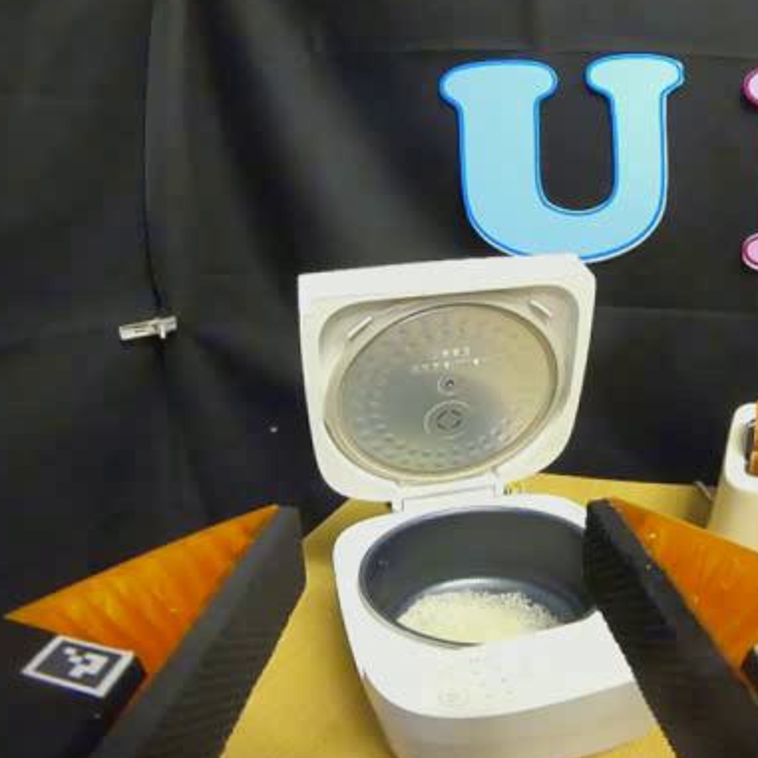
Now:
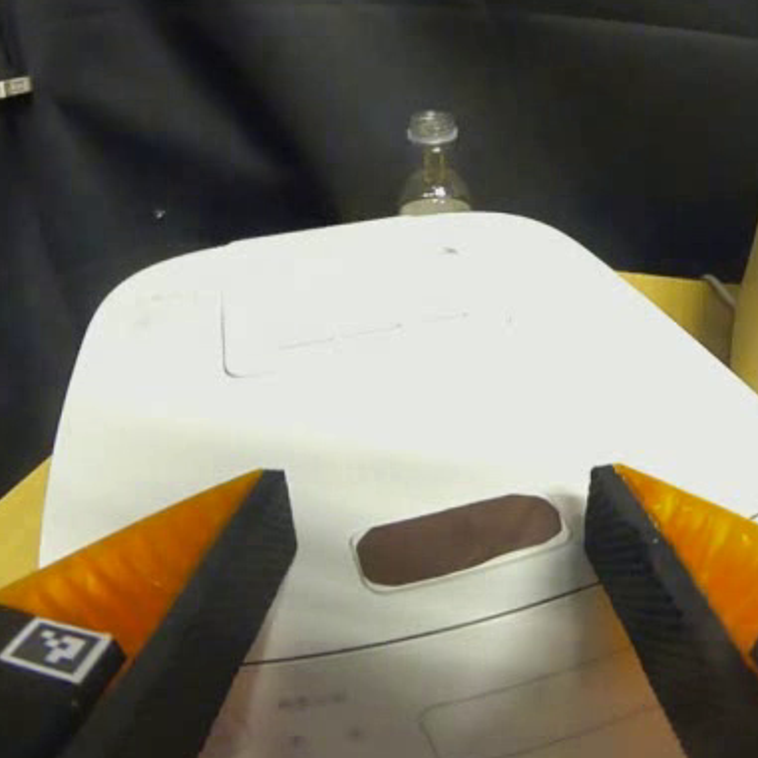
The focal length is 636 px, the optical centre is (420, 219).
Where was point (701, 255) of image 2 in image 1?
[693, 467]
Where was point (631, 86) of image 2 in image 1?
[642, 350]
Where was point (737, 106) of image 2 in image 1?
[719, 359]
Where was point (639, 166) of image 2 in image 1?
[647, 405]
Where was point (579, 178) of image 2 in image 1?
[604, 415]
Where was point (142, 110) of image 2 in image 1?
[267, 349]
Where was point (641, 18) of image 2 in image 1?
[649, 302]
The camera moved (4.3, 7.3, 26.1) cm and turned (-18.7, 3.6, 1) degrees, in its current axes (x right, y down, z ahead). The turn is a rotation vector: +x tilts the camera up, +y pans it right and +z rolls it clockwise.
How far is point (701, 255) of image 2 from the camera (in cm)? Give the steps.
In image 1: (693, 467)
Lens distortion: too large to triangulate
Depth ≈ 64.8 cm
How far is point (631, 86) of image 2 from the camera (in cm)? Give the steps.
In image 1: (642, 350)
Lens distortion: too large to triangulate
Depth ≈ 59.2 cm
